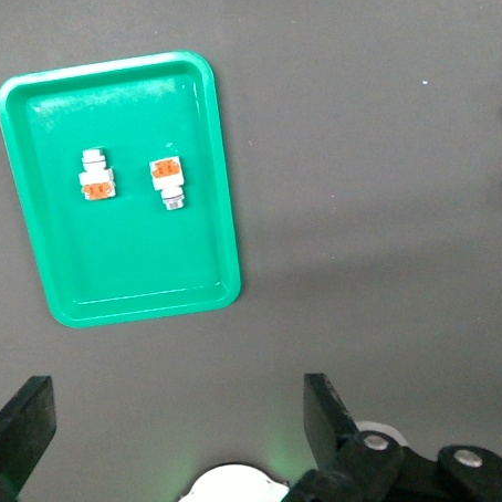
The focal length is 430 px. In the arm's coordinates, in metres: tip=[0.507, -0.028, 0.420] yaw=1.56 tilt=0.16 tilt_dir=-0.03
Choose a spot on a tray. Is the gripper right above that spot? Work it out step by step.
Tray: pixel (127, 270)
Where the gripper would land: (200, 211)
Offset right in the picture ≈ -0.104 m
Offset up in the picture ≈ -0.081 m
Picture right, in the arm's axes = (cos(yaw), sin(yaw)) = (cos(1.56), sin(1.56)) = (0.011, 1.000)
Picture up, in the arm's axes = (-sin(yaw), cos(yaw)) = (-1.000, 0.011)
Move = offset right × picture right + offset up × picture up = -0.104 × (0.011, 1.000) + (-0.081) × (-1.000, 0.011) = (0.080, -0.105) m
Goal = tip + move = (0.507, -0.028) + (0.080, -0.105) = (0.587, -0.133) m
Distance to move = √(0.080² + (-0.105)²) = 0.132 m
Lined up (within 0.02 m)? 0.132 ≥ 0.02, so no
